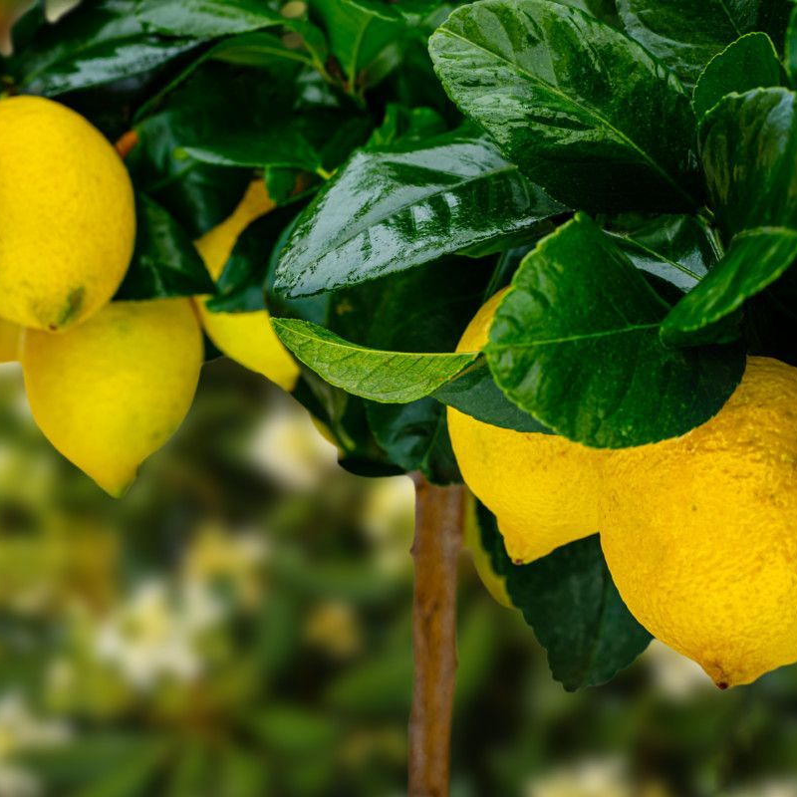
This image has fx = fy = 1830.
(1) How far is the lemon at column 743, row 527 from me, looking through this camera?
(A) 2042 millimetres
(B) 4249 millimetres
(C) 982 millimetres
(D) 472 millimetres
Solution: D
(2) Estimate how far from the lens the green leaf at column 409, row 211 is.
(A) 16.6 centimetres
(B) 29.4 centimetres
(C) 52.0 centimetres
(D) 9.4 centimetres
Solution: C
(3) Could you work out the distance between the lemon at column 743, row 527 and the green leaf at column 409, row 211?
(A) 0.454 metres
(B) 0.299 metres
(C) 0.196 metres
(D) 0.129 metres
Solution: D
